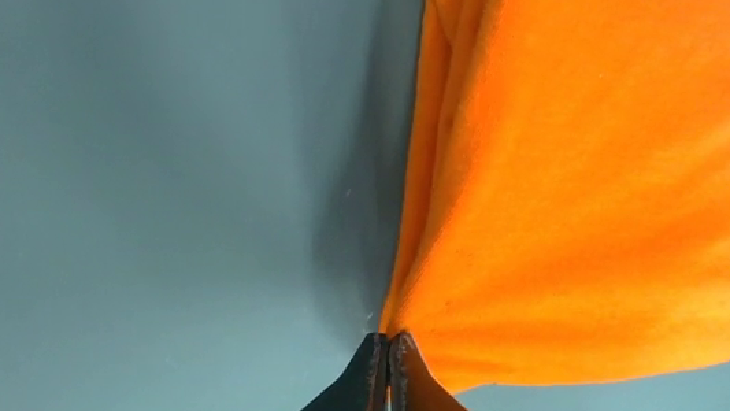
gripper to the orange shirt near x=597, y=154: go left or go right? Format: JSON
=> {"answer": "right"}
Is the orange shirt near x=597, y=154 beyond where the jaws end up after a 20mm advance along their pointing direction? Format: JSON
=> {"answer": true}
